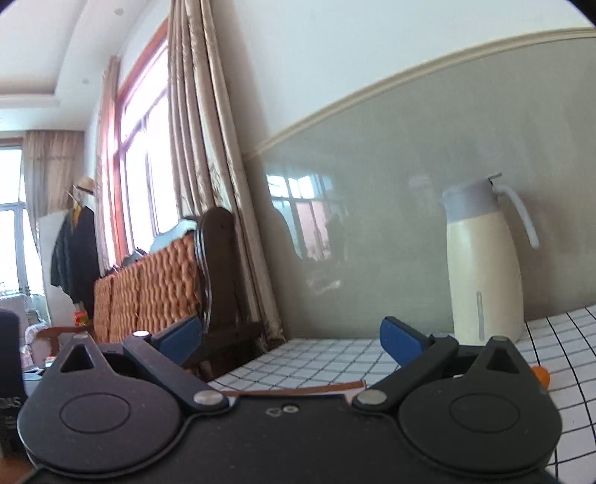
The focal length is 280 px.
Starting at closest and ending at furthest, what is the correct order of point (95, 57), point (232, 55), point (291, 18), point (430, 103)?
1. point (430, 103)
2. point (291, 18)
3. point (232, 55)
4. point (95, 57)

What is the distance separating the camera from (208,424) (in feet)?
0.155

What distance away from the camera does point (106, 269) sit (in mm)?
1568

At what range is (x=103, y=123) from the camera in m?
1.728

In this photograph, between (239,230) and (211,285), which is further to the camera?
(239,230)

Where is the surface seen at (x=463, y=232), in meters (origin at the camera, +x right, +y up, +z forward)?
(0.260, 0.031, 0.364)

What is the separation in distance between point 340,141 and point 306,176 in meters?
0.128

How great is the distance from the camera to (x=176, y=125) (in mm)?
891

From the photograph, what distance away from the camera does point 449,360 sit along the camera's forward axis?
0.241 ft

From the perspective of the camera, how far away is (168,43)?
976 mm

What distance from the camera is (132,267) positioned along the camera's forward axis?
108.8 centimetres

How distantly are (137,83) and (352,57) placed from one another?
1.946 m

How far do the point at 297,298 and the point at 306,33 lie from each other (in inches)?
31.36

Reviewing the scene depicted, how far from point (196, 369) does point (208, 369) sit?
2.09 inches

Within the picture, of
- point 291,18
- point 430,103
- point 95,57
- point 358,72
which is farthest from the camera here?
point 95,57

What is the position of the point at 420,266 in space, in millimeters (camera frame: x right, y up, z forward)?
(265, -28, 534)

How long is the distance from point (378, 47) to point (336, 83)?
15.2 cm

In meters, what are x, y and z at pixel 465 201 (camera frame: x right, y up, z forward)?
(0.261, 0.078, 0.357)

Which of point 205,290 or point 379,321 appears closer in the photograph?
point 379,321

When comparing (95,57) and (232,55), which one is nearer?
(232,55)

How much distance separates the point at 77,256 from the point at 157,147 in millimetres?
1193

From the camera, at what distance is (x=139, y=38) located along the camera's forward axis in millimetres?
1569

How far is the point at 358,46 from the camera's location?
56.0 centimetres
